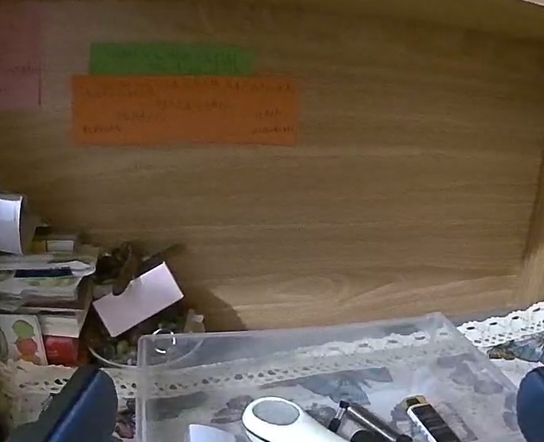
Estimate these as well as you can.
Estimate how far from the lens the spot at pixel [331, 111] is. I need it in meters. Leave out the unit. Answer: 0.46
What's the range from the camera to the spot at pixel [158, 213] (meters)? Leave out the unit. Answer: 0.45
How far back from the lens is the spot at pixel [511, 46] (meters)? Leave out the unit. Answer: 0.48
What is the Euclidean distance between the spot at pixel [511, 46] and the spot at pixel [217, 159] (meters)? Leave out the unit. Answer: 0.35
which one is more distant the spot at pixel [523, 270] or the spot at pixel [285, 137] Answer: spot at pixel [523, 270]
